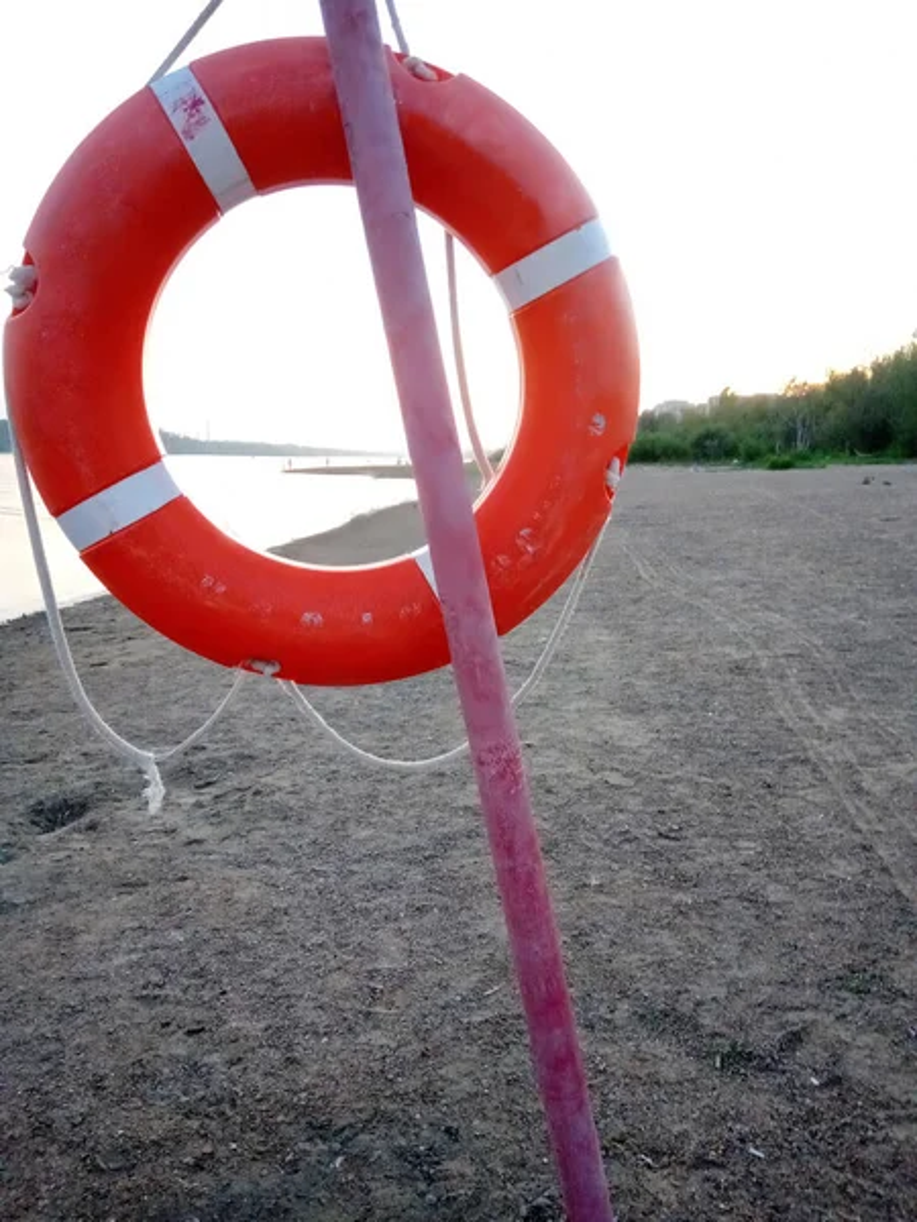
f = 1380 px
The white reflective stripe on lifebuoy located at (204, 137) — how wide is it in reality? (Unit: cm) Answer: 4.6 centimeters
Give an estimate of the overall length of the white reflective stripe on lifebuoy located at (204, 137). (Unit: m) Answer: 0.160 meters
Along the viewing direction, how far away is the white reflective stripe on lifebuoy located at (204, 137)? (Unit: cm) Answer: 150.3 centimeters
